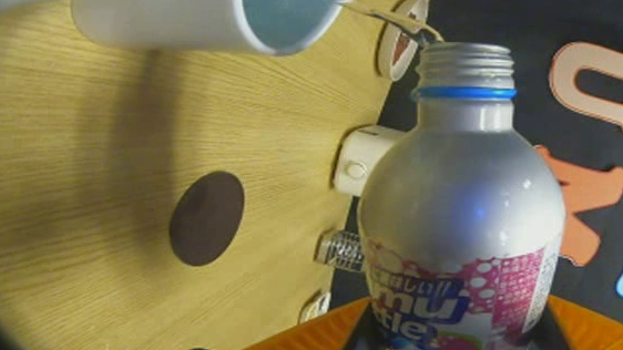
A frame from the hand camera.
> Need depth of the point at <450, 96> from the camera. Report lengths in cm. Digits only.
8.9
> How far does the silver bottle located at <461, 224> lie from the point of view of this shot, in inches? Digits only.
3.3
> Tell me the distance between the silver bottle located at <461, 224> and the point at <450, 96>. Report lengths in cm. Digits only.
4.0
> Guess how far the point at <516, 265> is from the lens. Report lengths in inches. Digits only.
3.2
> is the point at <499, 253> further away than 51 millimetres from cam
Yes.
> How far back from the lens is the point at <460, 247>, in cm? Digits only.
8.4
